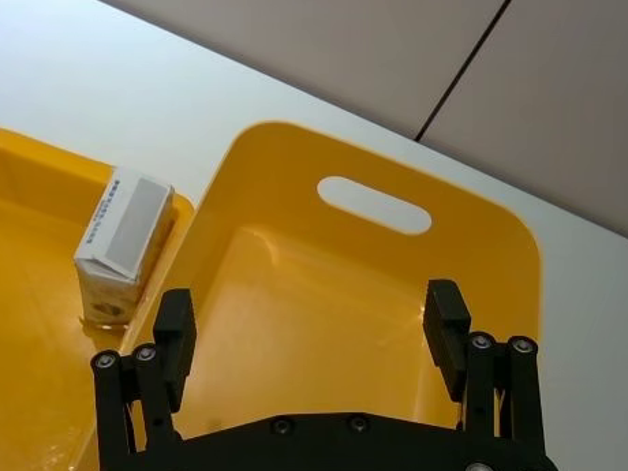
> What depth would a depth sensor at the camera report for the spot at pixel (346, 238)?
Approx. 38.7 cm.
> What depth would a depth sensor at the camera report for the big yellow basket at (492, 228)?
Approx. 32.8 cm.
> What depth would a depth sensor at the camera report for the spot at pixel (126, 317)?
Approx. 31.2 cm.
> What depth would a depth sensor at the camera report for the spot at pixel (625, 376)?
Approx. 43.5 cm.
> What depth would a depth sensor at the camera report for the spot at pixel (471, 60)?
Approx. 40.1 cm.
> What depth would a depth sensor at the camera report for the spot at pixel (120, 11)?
Approx. 46.7 cm.
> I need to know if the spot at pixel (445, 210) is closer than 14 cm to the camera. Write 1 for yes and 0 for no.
0
